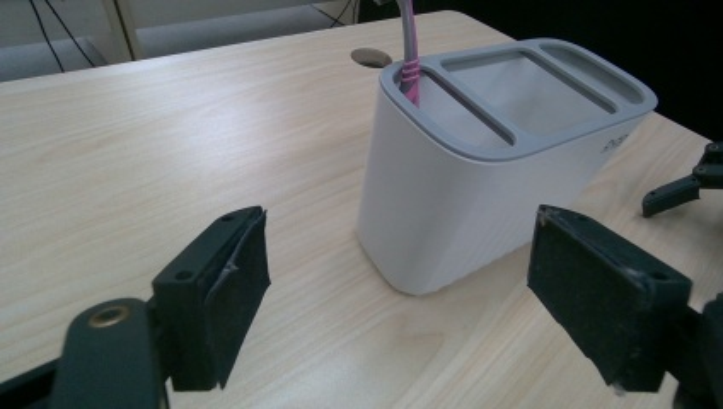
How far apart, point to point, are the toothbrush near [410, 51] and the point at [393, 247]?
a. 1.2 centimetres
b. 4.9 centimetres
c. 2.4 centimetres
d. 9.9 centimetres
d
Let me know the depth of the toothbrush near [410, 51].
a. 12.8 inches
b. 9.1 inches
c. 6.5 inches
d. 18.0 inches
c
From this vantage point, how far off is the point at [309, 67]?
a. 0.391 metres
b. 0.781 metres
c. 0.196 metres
a
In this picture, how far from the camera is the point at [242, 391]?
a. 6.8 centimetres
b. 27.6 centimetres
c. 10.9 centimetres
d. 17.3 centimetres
d
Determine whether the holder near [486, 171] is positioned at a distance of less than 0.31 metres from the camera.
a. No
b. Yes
b
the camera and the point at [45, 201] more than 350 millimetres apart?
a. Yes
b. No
b
